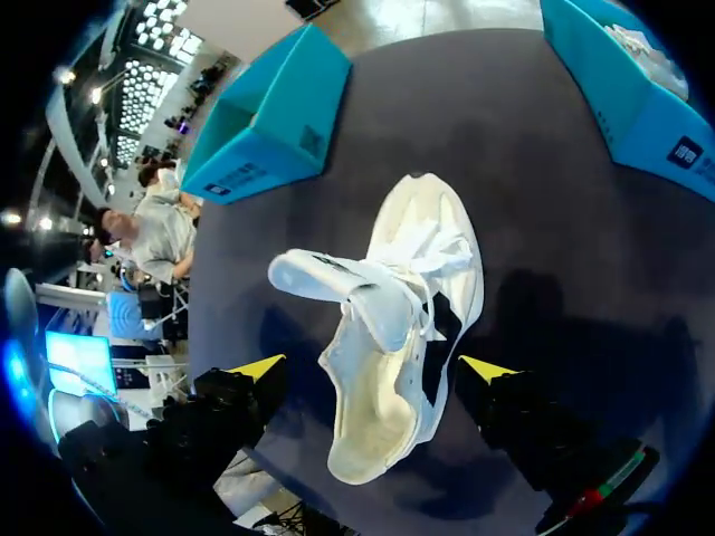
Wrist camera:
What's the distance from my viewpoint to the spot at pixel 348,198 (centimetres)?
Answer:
30.7
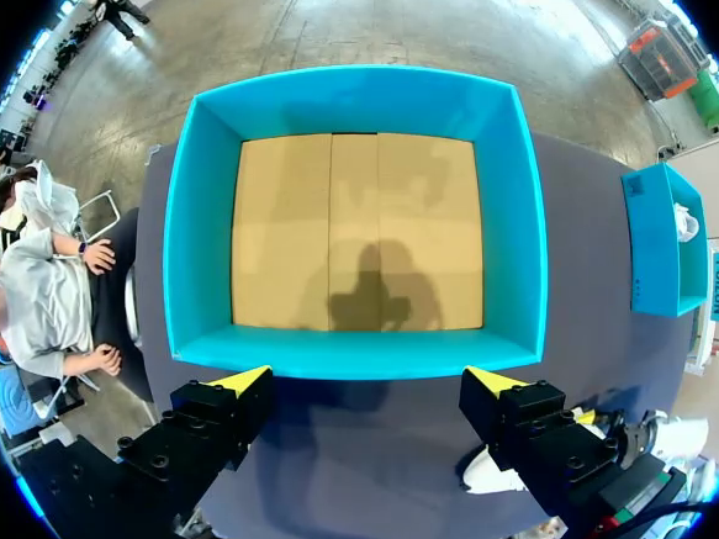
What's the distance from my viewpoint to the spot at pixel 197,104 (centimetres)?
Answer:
21.6
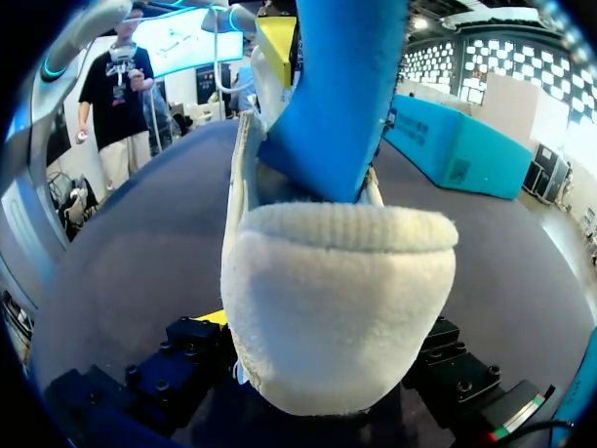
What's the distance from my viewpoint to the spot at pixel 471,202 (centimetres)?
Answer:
26.2
